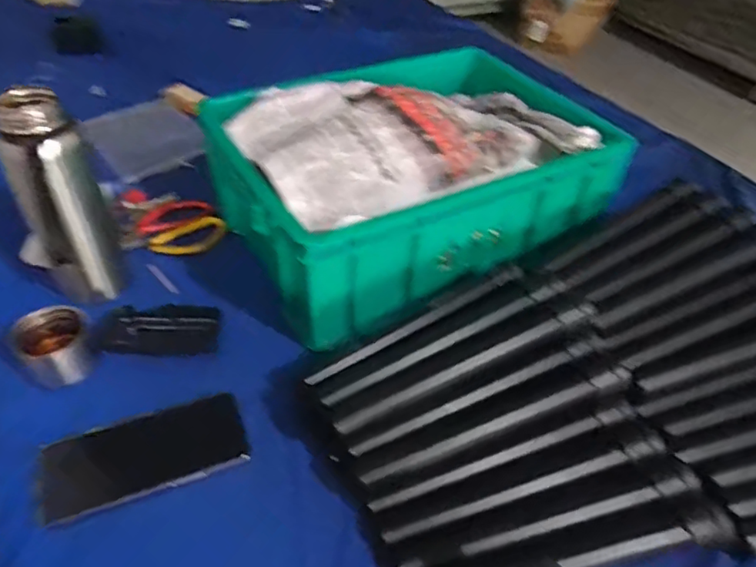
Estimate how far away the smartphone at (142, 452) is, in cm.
48.0
